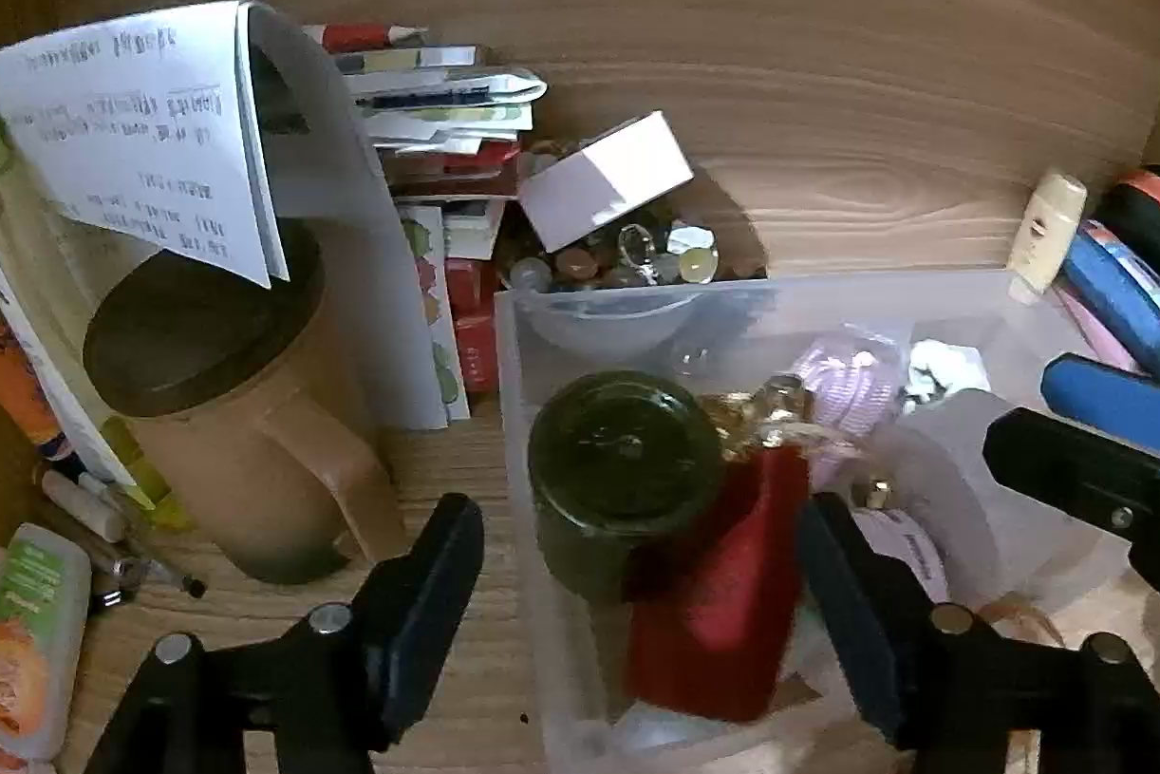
Which way should a wrist camera swing, right or left, to re-center its view from the dark green jar to the brown mug? Format: JSON
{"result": "left"}
Of the two ends of the x-interval covering the dark green jar and the brown mug, which, right or left, is set by the brown mug? Format: JSON
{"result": "left"}
